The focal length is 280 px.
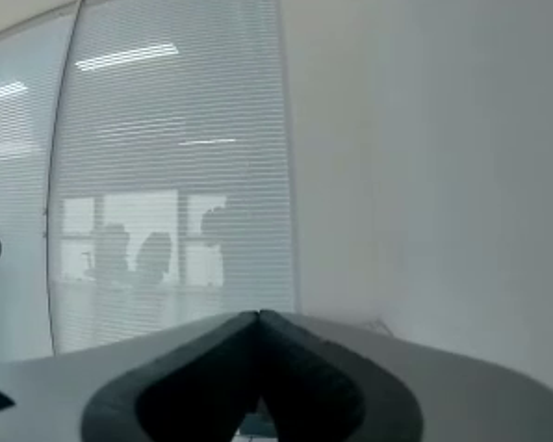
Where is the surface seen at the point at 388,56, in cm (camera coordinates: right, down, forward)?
(32.7, -45.8, 68.6)

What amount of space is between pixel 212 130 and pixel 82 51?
0.811 meters

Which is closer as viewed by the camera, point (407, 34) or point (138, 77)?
point (407, 34)

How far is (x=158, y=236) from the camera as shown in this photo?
38.76 inches

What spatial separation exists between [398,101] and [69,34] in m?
1.508

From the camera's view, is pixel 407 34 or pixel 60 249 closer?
pixel 407 34

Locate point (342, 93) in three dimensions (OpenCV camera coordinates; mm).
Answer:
(245, -457, 941)

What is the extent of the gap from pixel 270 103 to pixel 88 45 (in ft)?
3.089

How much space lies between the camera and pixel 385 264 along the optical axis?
88.2 centimetres

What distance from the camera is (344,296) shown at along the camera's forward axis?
939 mm

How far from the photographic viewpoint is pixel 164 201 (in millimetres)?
983

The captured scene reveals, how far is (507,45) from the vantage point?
0.284 m

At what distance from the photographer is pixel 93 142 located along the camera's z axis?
990mm

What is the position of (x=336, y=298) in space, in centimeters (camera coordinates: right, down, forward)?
(20.3, 26.2, 94.1)

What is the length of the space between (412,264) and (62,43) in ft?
5.679

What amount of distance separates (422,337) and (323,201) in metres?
0.508

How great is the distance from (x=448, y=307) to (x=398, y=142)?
442 millimetres

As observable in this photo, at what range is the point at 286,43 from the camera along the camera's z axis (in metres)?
0.955

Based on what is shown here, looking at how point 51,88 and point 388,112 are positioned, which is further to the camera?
point 51,88

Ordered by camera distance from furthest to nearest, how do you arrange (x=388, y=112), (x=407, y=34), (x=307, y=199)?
(x=307, y=199), (x=388, y=112), (x=407, y=34)

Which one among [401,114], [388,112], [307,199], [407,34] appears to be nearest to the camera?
[407,34]

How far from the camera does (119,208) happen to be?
3.241 ft

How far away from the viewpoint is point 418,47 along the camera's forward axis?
1.702 feet
